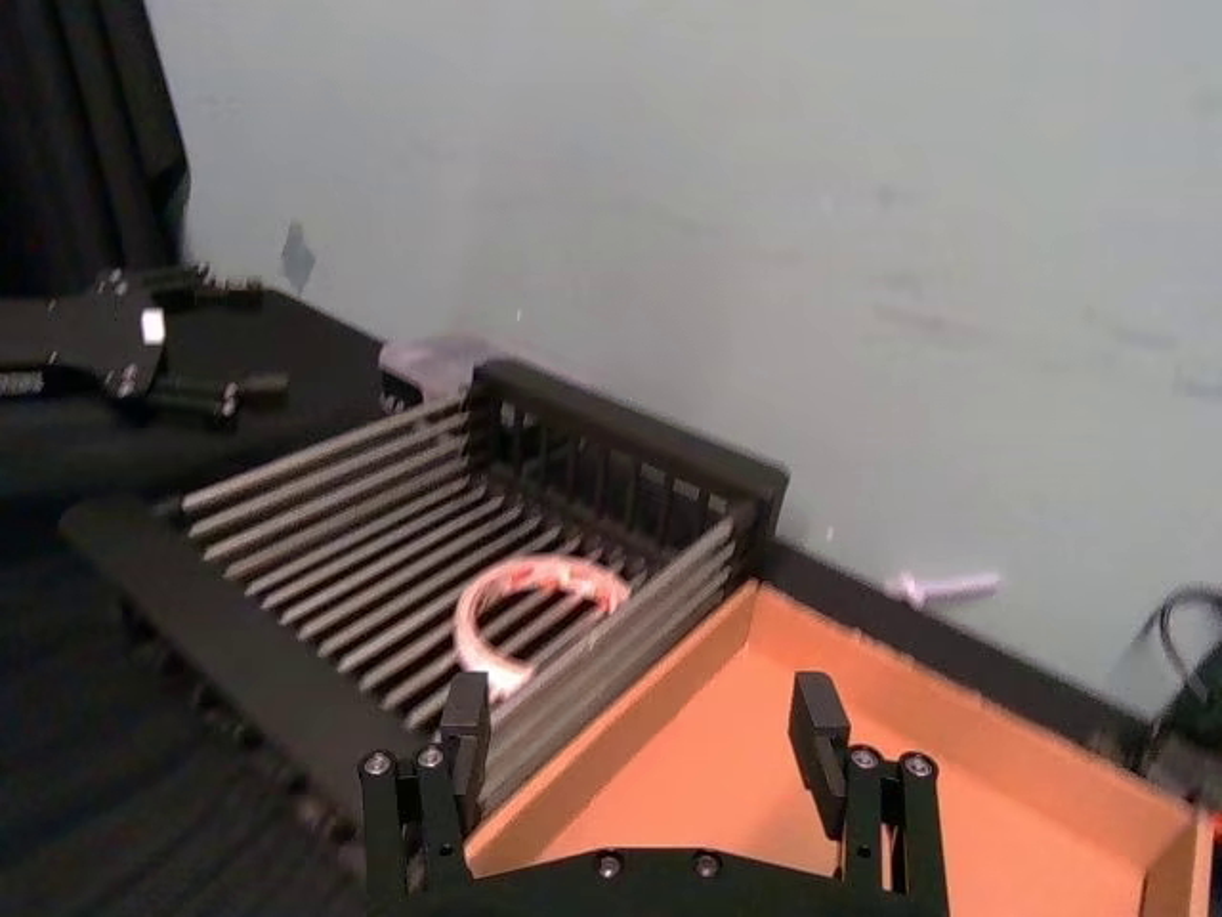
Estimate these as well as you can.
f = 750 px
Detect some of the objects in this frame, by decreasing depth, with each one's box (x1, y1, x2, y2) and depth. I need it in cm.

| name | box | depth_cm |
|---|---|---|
| black curtain | [0, 0, 187, 296] | 90.6 |
| pink ring | [454, 554, 630, 701] | 40.1 |
| black roller rack | [63, 361, 789, 821] | 38.5 |
| orange box | [468, 585, 1211, 917] | 33.4 |

